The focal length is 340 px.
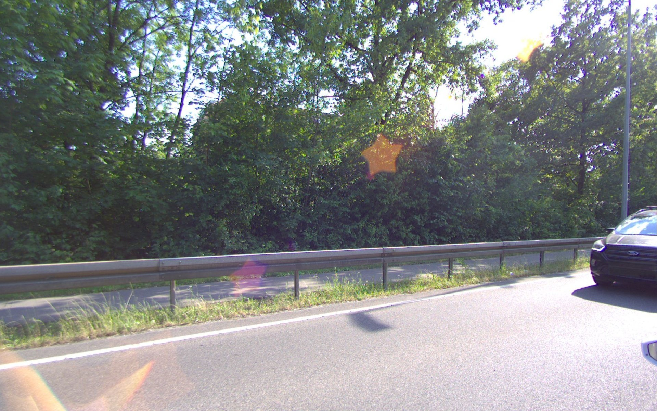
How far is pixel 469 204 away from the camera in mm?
13298

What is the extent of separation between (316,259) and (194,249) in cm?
381

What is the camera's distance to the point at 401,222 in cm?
1218

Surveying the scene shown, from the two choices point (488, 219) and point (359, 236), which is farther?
point (488, 219)

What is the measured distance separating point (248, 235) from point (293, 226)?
1.32 meters

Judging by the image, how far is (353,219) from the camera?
1093cm

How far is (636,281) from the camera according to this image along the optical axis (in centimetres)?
745

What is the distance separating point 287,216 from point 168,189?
325 cm

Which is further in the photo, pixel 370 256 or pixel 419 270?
pixel 419 270

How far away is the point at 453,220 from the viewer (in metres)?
12.8

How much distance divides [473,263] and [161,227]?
8.19 metres

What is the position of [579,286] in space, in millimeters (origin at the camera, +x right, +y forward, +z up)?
(5170, 6998, -1560)

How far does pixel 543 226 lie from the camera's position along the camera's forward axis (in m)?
15.9

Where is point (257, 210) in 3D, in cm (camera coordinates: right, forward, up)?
(-195, 900, -6)

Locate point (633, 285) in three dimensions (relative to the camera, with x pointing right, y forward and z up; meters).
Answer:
(6.39, 7.11, -1.56)

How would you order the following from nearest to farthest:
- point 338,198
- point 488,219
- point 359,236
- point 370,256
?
point 370,256 < point 338,198 < point 359,236 < point 488,219

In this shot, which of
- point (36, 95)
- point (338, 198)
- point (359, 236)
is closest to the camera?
point (36, 95)

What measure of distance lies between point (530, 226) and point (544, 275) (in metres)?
7.64

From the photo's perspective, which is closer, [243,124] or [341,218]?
[243,124]

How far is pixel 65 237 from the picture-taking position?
284 inches

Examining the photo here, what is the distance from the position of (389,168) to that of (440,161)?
333cm

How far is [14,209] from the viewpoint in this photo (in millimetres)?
8159

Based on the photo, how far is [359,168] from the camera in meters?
11.4
